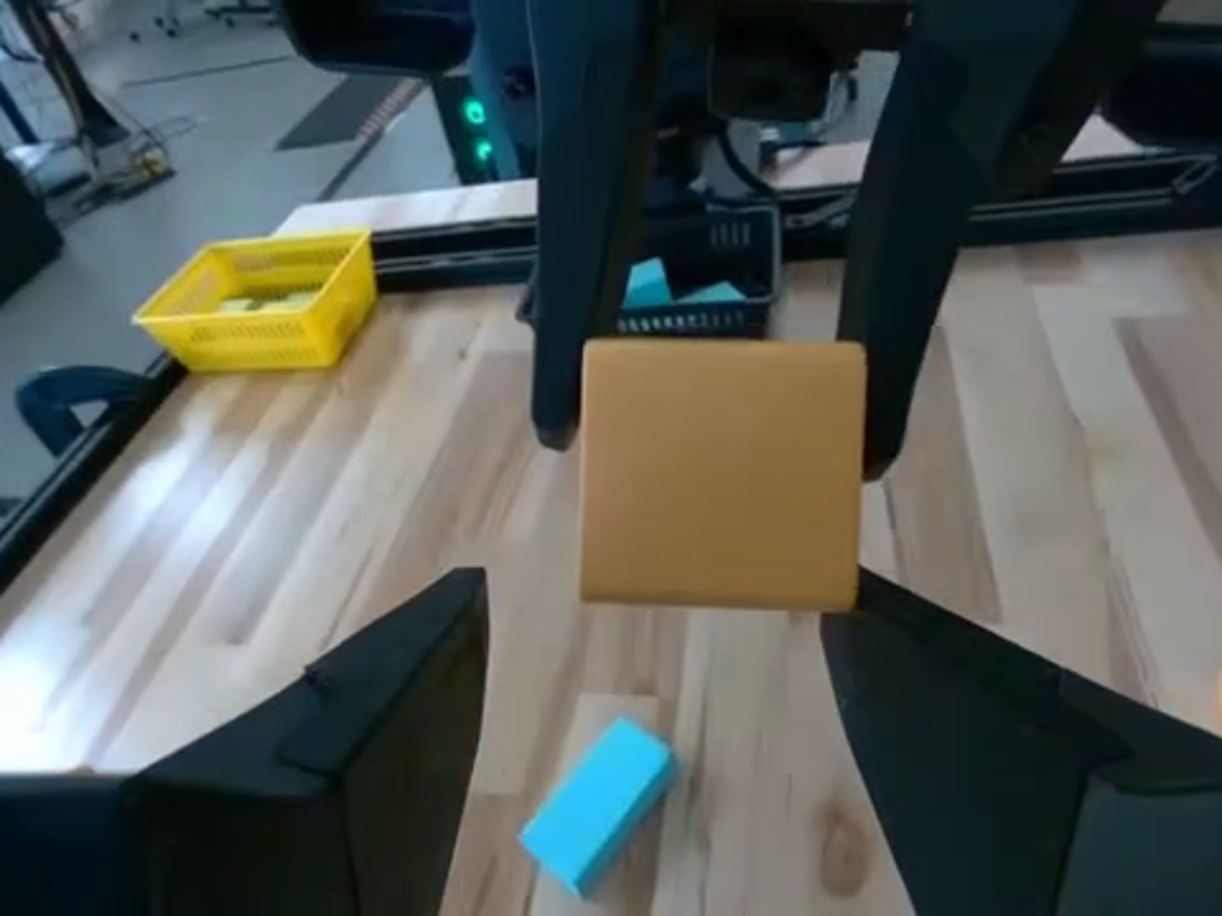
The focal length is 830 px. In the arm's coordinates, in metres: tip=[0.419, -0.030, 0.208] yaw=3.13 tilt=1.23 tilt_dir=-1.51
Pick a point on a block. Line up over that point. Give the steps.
Block: pixel (719, 418)
Spot straight below the gripper: (667, 609)
Gap right in the picture ≈ 0.010 m
Gap up in the picture ≈ 0.008 m
Picture right, in the arm's axes = (cos(yaw), sin(yaw)) = (cos(3.13), sin(3.13)) = (-1.000, 0.012)
Picture up, in the arm's axes = (-sin(yaw), cos(yaw)) = (-0.012, -1.000)
Move = gap right × picture right + gap up × picture up = 0.010 × (-1.000, 0.012) + 0.008 × (-0.012, -1.000) = (-0.010, -0.008) m
Goal = tip + move = (0.419, -0.030) + (-0.010, -0.008) = (0.409, -0.038) m
Distance to move = √((-0.010)² + (-0.008)²) = 0.013 m
Already lined up (within 0.02 m)? 0.013 < 0.02, so yes
